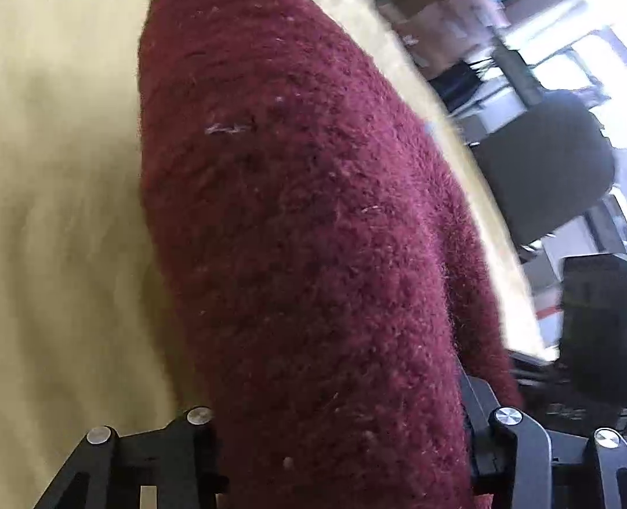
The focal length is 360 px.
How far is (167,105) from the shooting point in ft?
0.282

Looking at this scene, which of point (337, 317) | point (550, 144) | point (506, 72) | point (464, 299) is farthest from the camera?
point (506, 72)

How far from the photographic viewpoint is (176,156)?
0.080 metres

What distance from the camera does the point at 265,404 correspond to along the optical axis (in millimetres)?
66

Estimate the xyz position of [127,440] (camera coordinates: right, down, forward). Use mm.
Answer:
(-52, 50, 79)

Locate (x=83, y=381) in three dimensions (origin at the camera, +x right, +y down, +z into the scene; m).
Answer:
(-0.107, 0.057, 0.132)

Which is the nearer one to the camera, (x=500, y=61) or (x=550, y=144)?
(x=550, y=144)

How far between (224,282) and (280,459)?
1.49 inches

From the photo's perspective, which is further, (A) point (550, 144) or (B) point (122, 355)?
(A) point (550, 144)

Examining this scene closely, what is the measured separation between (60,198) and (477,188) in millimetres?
669

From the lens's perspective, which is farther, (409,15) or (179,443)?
(409,15)

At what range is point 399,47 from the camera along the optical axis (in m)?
0.778

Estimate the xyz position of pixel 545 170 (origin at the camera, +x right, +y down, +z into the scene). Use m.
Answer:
(0.774, -0.287, 1.001)

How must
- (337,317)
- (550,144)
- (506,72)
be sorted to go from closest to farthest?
(337,317) → (550,144) → (506,72)

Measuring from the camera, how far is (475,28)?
138.3 centimetres

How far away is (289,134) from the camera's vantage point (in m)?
0.076

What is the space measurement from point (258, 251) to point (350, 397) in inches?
1.31

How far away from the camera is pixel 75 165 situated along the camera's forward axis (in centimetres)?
16.4

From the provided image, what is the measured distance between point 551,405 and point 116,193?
0.876 ft

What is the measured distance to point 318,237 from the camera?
7.0cm

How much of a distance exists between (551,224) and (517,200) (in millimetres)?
148

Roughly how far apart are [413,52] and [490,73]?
427 millimetres

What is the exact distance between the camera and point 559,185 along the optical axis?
0.972 m
